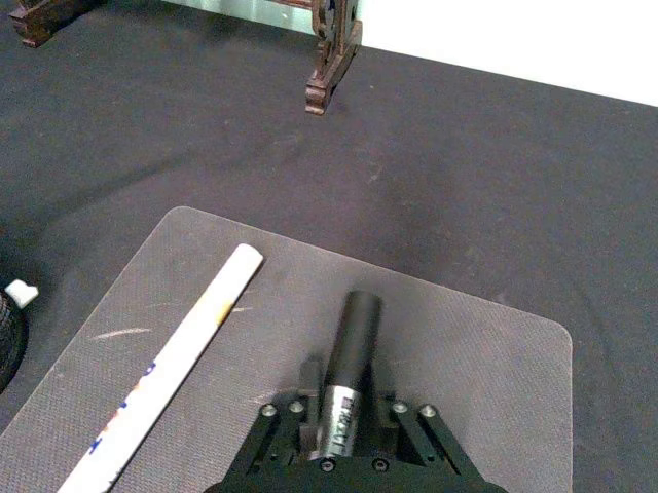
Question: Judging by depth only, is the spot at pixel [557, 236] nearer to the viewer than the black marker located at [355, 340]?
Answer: no

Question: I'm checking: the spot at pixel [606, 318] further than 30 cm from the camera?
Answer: no

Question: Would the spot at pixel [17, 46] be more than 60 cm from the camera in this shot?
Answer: no

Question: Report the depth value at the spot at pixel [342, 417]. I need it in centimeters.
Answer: 14.6 cm.

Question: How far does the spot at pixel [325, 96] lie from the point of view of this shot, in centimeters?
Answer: Somewhere near 28.4 cm.

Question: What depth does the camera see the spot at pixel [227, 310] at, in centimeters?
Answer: About 19.9 cm.

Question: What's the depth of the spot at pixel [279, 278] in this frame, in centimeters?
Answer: 21.4 cm from the camera.

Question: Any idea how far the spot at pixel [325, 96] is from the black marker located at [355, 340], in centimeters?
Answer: It's about 18.7 cm.

